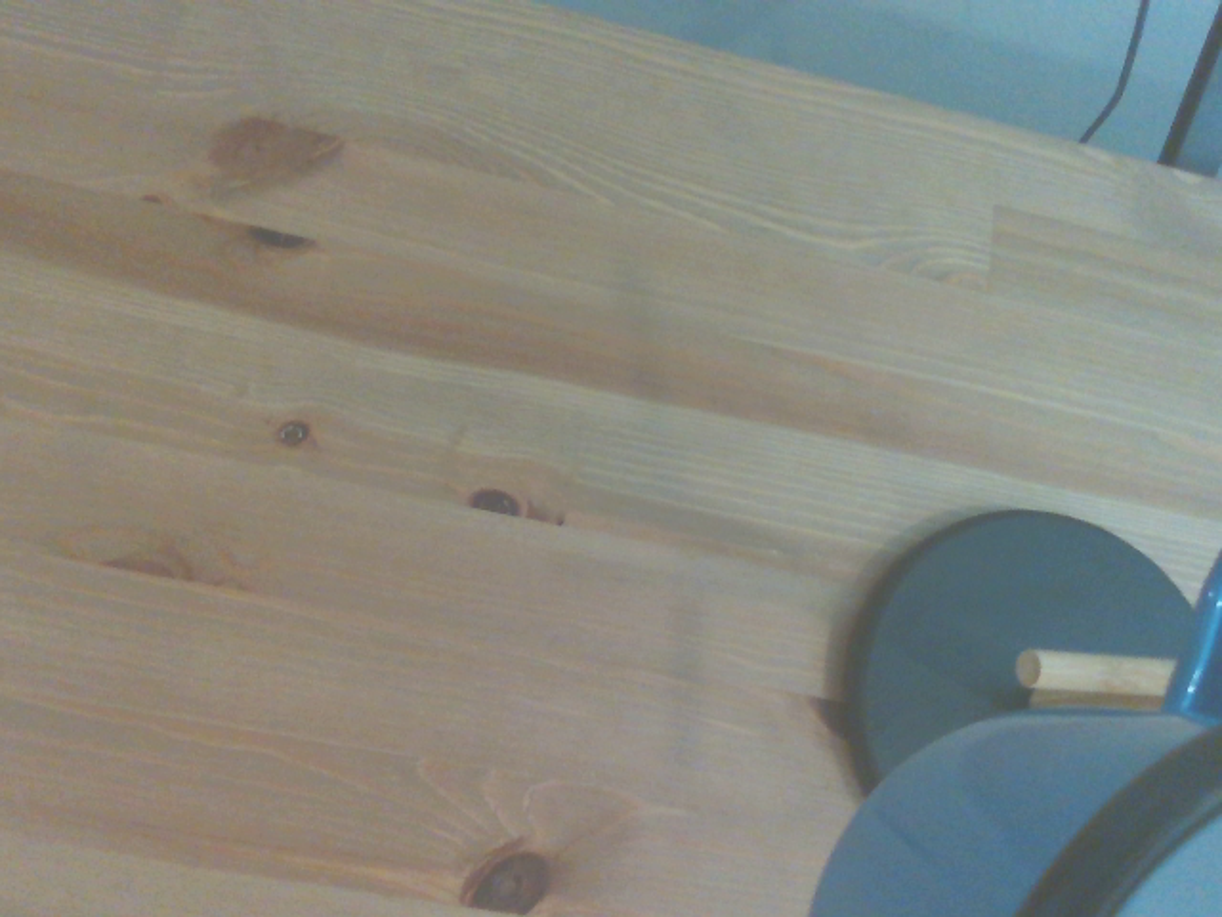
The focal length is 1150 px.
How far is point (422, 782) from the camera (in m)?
0.408
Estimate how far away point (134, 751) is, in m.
0.394
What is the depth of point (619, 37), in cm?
50.3
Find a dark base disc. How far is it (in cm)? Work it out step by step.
Location: (1003, 583)
Endpoints: (952, 528), (1027, 699)
Size in pixels = √((1027 − 952)² + (699 − 528)²) = 187 px
Real size ≈ 6.9 cm
Distance from the camera = focal length × real size / size in pixels = 1150 × 6.9 / 187 = 42.4 cm
